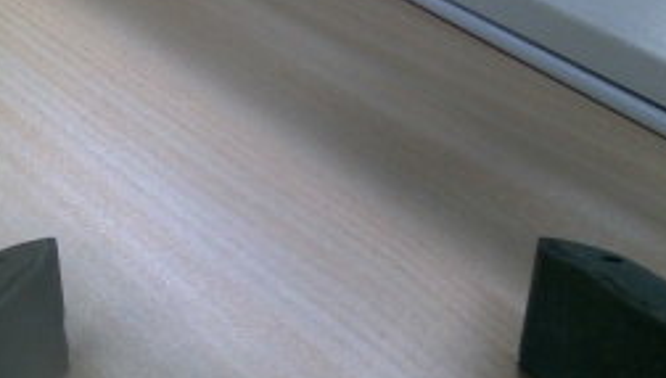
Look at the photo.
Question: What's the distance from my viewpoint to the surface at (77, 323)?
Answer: Estimated at 3.8in.

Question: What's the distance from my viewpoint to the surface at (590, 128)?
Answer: Estimated at 5.4in.

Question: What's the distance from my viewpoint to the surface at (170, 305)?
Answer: Estimated at 4.0in.

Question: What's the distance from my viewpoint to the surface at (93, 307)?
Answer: Estimated at 3.9in.

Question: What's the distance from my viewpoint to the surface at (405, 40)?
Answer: Estimated at 5.7in.

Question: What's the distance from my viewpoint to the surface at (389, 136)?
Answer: Estimated at 5.1in.

